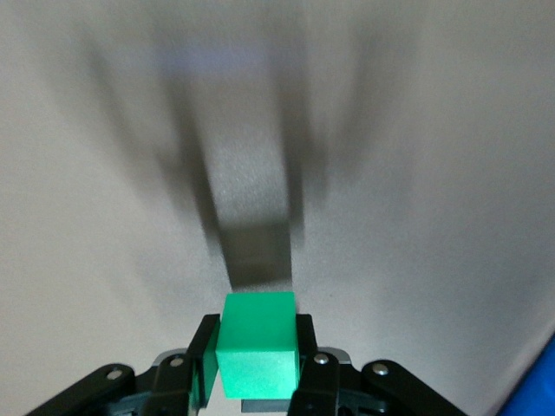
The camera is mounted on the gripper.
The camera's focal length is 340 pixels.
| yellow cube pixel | not in this picture |
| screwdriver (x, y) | not in view |
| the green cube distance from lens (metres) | 0.143 |
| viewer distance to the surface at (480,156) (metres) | 0.160 |
